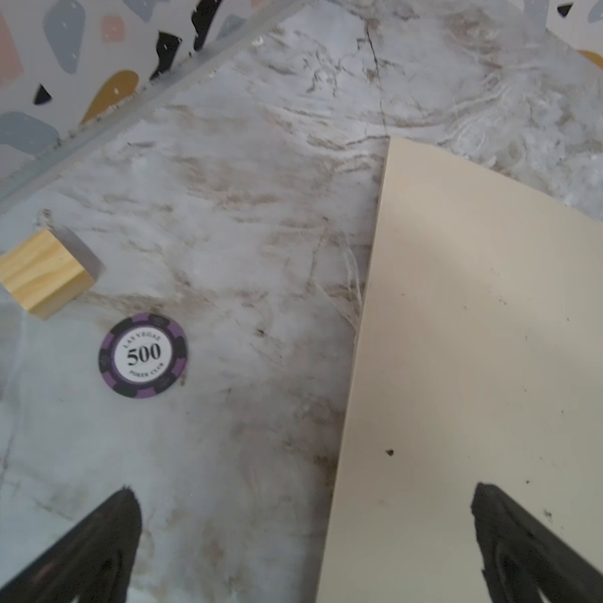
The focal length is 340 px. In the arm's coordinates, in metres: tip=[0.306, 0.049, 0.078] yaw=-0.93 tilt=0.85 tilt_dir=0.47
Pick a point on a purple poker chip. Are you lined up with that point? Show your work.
Purple poker chip: pixel (144, 355)
Going straight down, the gripper lands at: (273, 489)
Error right in the picture ≈ -0.066 m
Error up in the picture ≈ 0.058 m
Picture right, in the arm's axes = (cos(yaw), sin(yaw)) = (cos(-0.93), sin(-0.93)) = (0.598, -0.802)
Picture up, in the arm's axes = (-sin(yaw), cos(yaw)) = (0.802, 0.598)
Move = error right * picture right + error up * picture up = -0.066 * (0.598, -0.802) + 0.058 * (0.802, 0.598) = (0.007, 0.088) m
New position = tip + move = (0.306, 0.049) + (0.007, 0.088) = (0.313, 0.137) m
Distance to move = sqrt(0.007^2 + 0.088^2) = 0.088 m
Lined up (within 0.02 m)? 0.088 >= 0.02, so no
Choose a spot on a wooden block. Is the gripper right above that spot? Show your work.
Wooden block: pixel (42, 274)
Going straight down, the gripper lands at: (273, 489)
Error right in the picture ≈ -0.115 m
Error up in the picture ≈ 0.090 m
Picture right, in the arm's axes = (cos(yaw), sin(yaw)) = (cos(-0.93), sin(-0.93)) = (0.598, -0.802)
Picture up, in the arm's axes = (-sin(yaw), cos(yaw)) = (0.802, 0.598)
Move = error right * picture right + error up * picture up = -0.115 * (0.598, -0.802) + 0.090 * (0.802, 0.598) = (0.003, 0.146) m
New position = tip + move = (0.306, 0.049) + (0.003, 0.146) = (0.309, 0.195) m
Distance to move = sqrt(0.003^2 + 0.146^2) = 0.146 m
Lined up (within 0.02 m)? 0.146 >= 0.02, so no
